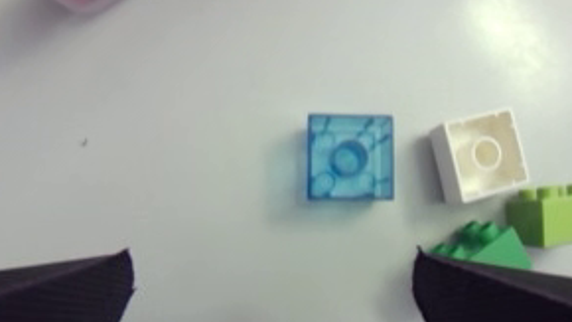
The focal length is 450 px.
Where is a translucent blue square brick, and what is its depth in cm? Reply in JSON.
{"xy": [352, 157], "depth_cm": 16.0}
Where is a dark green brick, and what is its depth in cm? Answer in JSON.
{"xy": [478, 243], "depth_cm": 15.2}
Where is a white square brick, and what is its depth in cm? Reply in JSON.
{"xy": [478, 155], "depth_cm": 16.0}
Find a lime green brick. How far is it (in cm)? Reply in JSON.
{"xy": [557, 214], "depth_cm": 14.5}
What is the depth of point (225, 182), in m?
0.182
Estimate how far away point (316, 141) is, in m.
0.161
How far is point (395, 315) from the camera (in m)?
0.173
